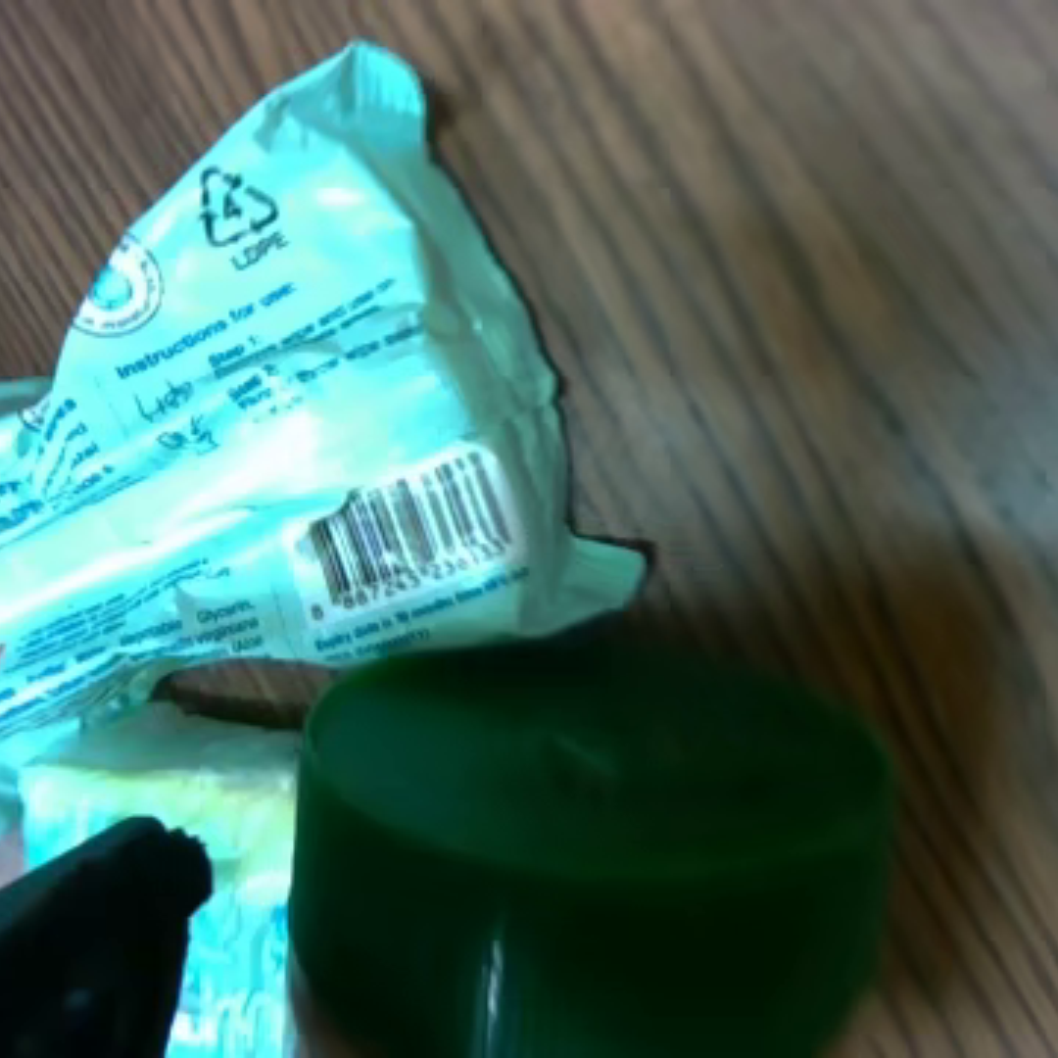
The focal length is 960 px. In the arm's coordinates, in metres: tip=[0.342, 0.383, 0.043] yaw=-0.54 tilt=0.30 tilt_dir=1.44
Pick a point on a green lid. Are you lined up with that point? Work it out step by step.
Green lid: pixel (595, 809)
Going straight down, the gripper lands at: (659, 873)
Offset right in the image ≈ -0.007 m
Offset up in the image ≈ 0.004 m
Image right, in the arm's axes = (cos(yaw), sin(yaw)) = (cos(-0.54), sin(-0.54)) = (0.858, -0.514)
Image up, in the arm's axes = (-sin(yaw), cos(yaw)) = (0.514, 0.858)
Move = offset right · image right + offset up · image up = -0.007 · (0.858, -0.514) + 0.004 · (0.514, 0.858) = (-0.004, 0.007) m
Target = tip + move = (0.342, 0.383) + (-0.004, 0.007) = (0.338, 0.390) m
Length of the move = √((-0.004)² + 0.007²) = 0.008 m
Lined up (within 0.02 m)? 0.008 < 0.02, so yes
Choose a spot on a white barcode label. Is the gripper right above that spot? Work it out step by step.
White barcode label: pixel (418, 533)
Going straight down, the gripper lands at: (659, 873)
Offset right in the image ≈ -0.034 m
Offset up in the image ≈ 0.029 m
Image right, in the arm's axes = (cos(yaw), sin(yaw)) = (cos(-0.54), sin(-0.54)) = (0.858, -0.514)
Image up, in the arm's axes = (-sin(yaw), cos(yaw)) = (0.514, 0.858)
Move = offset right · image right + offset up · image up = -0.034 · (0.858, -0.514) + 0.029 · (0.514, 0.858) = (-0.014, 0.042) m
Target = tip + move = (0.342, 0.383) + (-0.014, 0.042) = (0.328, 0.425) m
Length of the move = √((-0.014)² + 0.042²) = 0.044 m
Lined up (within 0.02 m)? 0.044 ≥ 0.02, so no
